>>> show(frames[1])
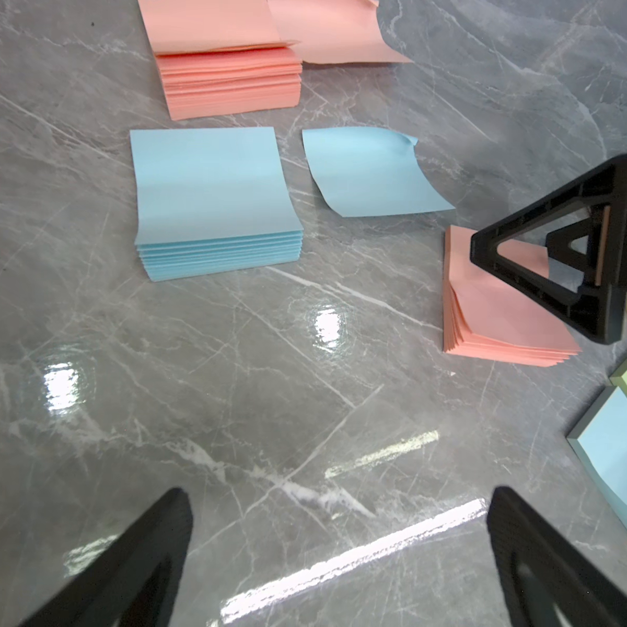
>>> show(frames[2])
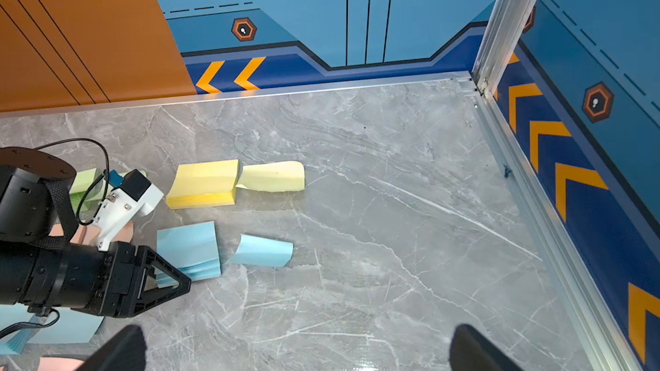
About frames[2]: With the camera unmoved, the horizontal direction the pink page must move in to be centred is right.
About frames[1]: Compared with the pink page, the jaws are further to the right in the image.
